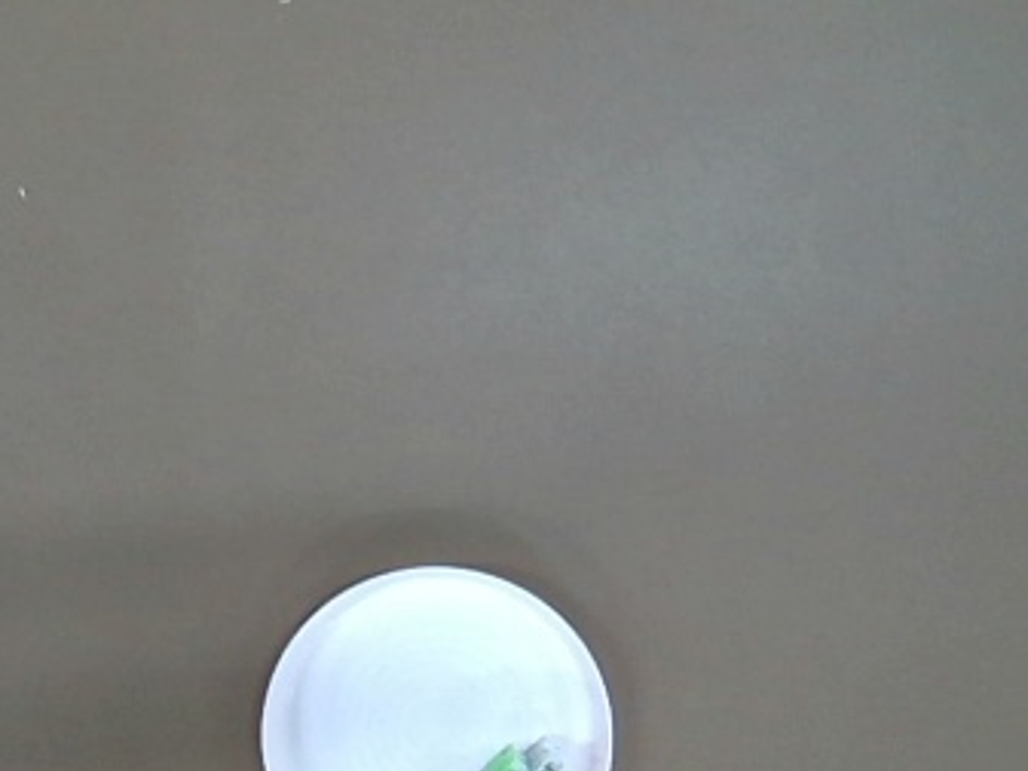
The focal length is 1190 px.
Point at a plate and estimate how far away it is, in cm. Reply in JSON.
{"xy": [426, 671], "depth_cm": 63.1}
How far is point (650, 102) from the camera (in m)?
0.60
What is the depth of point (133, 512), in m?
0.63
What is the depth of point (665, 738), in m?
0.64
